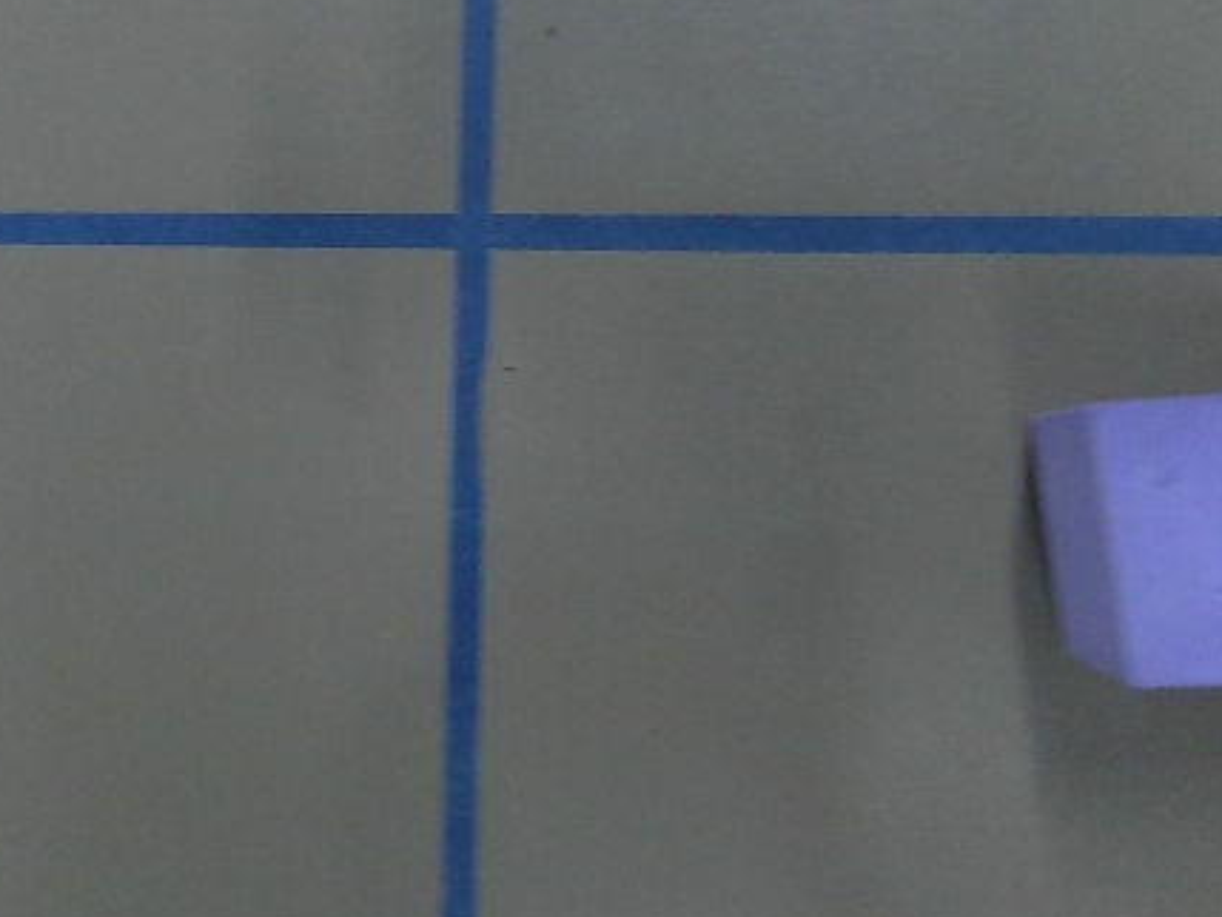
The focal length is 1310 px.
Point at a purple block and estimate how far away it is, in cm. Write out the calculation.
Pixel: (1209, 516)
Endpoints: (1200, 398), (1218, 685)
Size in the image = √((1218 - 1200)² + (685 - 398)²) = 288 px
Actual size ≈ 6.1 cm
Distance from the camera = focal length · actual size / size in the image = 1310 · 6.1 / 288 = 27.7 cm
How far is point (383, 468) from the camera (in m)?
0.378
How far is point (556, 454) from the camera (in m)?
0.370
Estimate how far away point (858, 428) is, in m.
0.353
